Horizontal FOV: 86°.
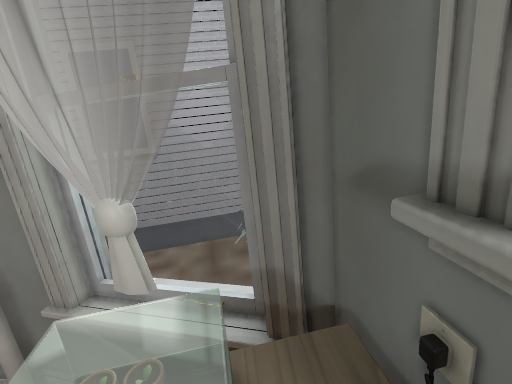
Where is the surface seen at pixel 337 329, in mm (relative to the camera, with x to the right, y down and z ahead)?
(159, 268, 536)

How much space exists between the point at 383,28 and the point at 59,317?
54.84 inches

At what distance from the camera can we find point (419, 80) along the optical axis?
0.366 m

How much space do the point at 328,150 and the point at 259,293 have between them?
0.541 metres

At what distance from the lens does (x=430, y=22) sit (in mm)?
336

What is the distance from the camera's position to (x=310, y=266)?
30.45 inches

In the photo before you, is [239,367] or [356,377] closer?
[356,377]

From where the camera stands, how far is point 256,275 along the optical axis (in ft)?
2.988

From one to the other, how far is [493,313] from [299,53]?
57.2 centimetres

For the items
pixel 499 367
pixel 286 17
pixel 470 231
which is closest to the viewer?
pixel 470 231

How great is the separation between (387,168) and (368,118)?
99mm

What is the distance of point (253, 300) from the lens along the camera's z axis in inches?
37.22

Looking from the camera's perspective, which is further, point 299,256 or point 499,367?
point 299,256

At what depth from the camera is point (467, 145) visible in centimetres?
28.3

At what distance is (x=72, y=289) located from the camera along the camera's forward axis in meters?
1.098

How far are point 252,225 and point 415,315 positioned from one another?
0.502 meters

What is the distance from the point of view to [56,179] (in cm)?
102.4

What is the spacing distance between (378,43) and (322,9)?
0.716ft

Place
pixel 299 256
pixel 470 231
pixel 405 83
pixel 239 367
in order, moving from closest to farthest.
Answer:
1. pixel 470 231
2. pixel 405 83
3. pixel 239 367
4. pixel 299 256

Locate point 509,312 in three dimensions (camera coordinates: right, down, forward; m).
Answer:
(0.271, 0.129, 0.294)

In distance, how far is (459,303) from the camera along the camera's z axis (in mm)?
357

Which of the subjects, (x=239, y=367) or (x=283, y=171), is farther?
(x=283, y=171)

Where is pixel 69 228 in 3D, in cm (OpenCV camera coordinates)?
(-72.6, 14.2, 107.1)
